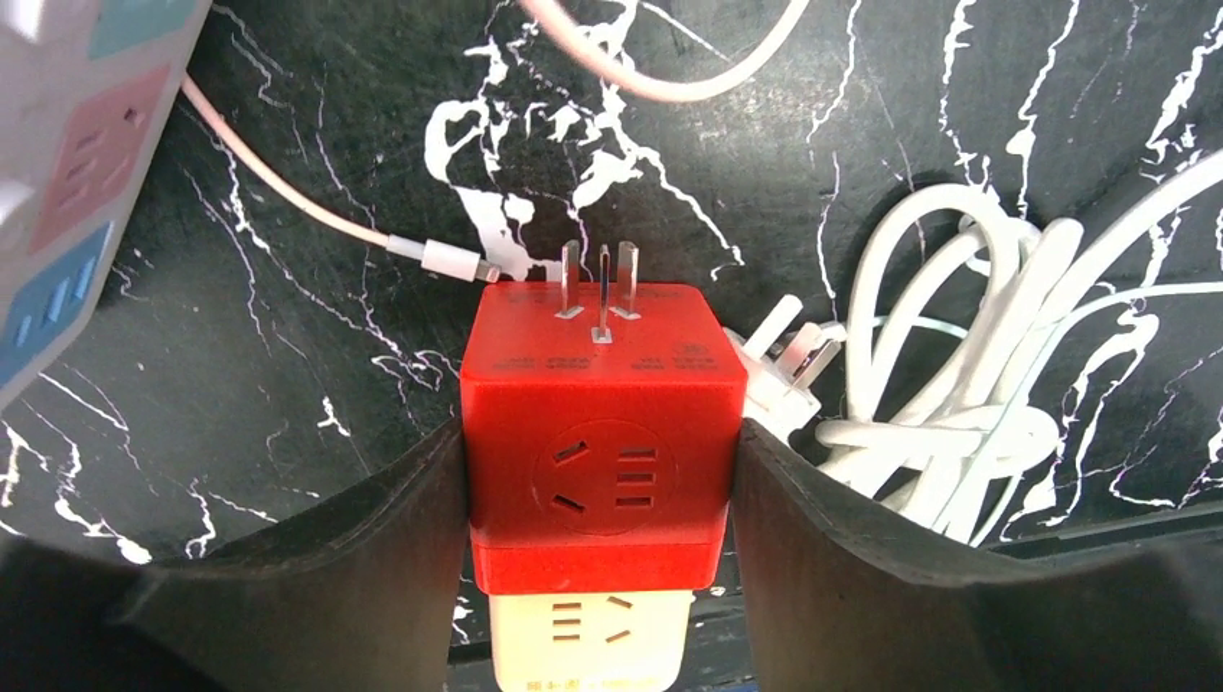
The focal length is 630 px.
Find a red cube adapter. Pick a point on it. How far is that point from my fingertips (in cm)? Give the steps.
Where the fingertips would meet: at (604, 432), depth ≈ 14.9 cm
Red cube adapter: at (605, 388), depth ≈ 12.4 cm
Ahead = object depth - fingertip depth = 12.4 - 14.9 = -2.5 cm
Right of the fingertips ≈ 0.0 cm
Down from the fingertips ≈ -1.2 cm
Total distance = √(ahead² + right² + down²) = √((-2.5)² + 0.0² + (-1.2)²) = 2.8 cm
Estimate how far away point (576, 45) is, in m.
0.144
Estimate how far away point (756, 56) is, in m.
0.148
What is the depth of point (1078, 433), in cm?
23.2
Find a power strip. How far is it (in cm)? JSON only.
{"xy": [95, 54], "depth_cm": 9.4}
